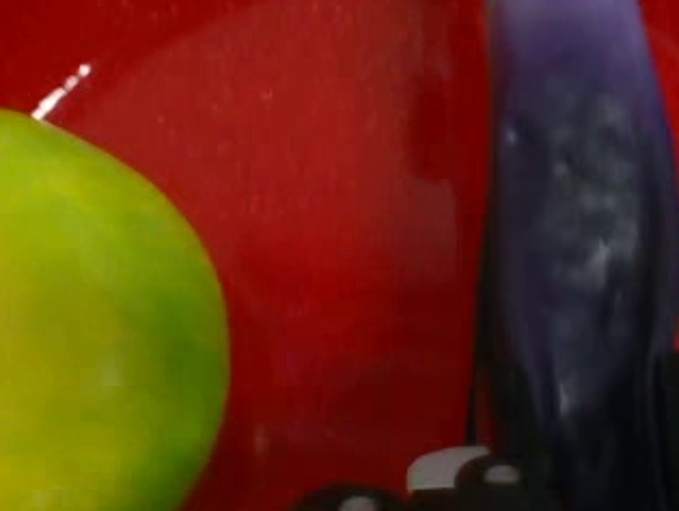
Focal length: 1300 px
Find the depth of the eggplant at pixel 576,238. That's 19 centimetres.
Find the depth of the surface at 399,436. That's 26 centimetres.
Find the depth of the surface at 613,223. That's 19 centimetres.
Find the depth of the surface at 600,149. That's 19 centimetres.
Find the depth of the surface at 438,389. That's 26 centimetres.
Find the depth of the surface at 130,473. That's 20 centimetres.
